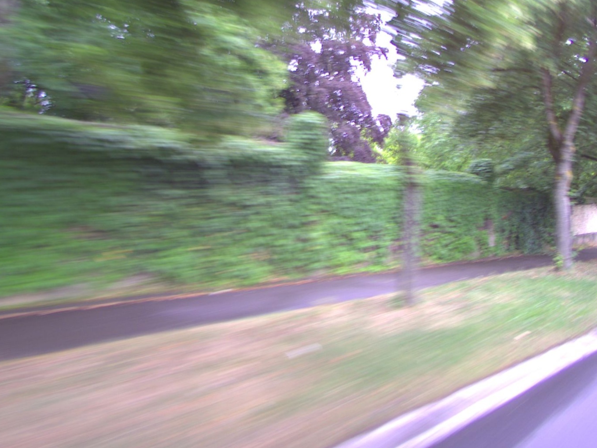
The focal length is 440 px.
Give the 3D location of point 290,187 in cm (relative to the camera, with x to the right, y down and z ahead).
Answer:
(-18, -74, 915)

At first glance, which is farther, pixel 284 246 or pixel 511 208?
pixel 511 208

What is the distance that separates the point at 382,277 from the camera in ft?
32.4

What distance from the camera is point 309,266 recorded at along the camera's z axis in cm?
917

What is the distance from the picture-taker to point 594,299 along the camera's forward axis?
291 inches

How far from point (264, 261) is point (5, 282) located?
442cm

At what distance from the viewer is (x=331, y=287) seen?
8245 millimetres

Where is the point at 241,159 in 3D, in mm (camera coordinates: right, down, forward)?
(-1053, -1144, 8003)

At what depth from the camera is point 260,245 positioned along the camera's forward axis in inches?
337

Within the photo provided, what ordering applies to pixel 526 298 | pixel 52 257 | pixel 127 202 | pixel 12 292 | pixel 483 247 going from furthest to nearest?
pixel 483 247 > pixel 526 298 > pixel 127 202 > pixel 52 257 > pixel 12 292

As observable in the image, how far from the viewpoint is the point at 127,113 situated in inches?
211

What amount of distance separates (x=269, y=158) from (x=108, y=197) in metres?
3.18

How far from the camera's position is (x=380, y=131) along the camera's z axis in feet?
117

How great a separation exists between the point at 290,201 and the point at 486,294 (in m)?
4.00

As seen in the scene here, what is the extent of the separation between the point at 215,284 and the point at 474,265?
8.46 metres

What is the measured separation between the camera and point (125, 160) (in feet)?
21.7

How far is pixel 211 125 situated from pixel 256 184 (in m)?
3.02

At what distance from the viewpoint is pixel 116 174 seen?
6.54 metres

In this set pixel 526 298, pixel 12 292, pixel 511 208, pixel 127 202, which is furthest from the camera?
pixel 511 208

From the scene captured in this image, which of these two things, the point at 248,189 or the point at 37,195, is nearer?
the point at 37,195

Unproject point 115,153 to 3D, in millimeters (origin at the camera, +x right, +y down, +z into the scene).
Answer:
(-2765, -1011, 6455)

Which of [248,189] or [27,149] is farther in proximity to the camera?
[248,189]

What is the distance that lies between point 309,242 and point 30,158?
210 inches
